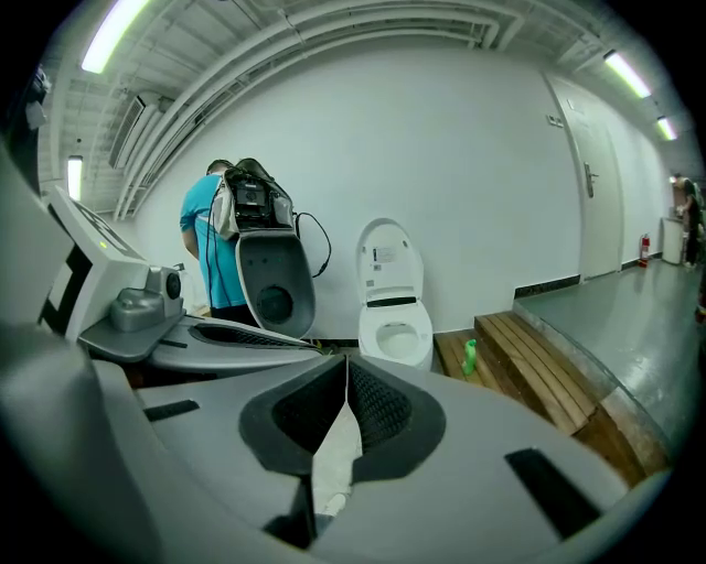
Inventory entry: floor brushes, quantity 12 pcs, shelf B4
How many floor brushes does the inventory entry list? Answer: 12 pcs
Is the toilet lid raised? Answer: Yes, the toilet lid is up.
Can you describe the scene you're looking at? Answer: I see an indoor room with pale walls, exposed ceiling pipes and bright strip lights, with grey and black equipment close to me. A white fixture with its lid up stands against the wall, and a person in a blue top is on the left with their back to me. On the right there is a wooden step, a grey-green floor and a closed door, with someone else at the far edge.
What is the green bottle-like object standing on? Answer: It is standing on the wooden slats next to the toilet.
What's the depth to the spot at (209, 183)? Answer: 487 mm
